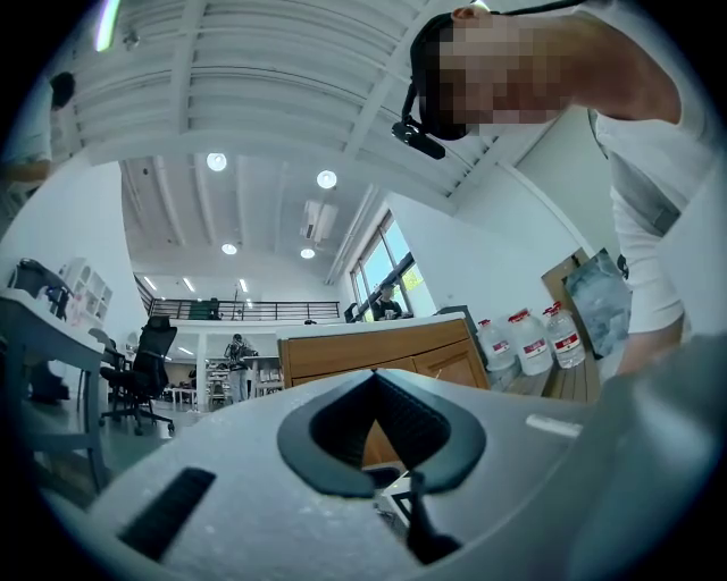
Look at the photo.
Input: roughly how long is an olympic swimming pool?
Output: an olympic swimming pool is 50 meters long.
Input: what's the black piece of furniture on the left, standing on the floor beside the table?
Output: an office chair
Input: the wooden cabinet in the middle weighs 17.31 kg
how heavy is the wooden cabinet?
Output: 17.31 kg
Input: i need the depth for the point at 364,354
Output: 0.35 metres
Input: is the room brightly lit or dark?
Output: brightly lit
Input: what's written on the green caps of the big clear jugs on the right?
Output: the caps on those jugs are red, not green.
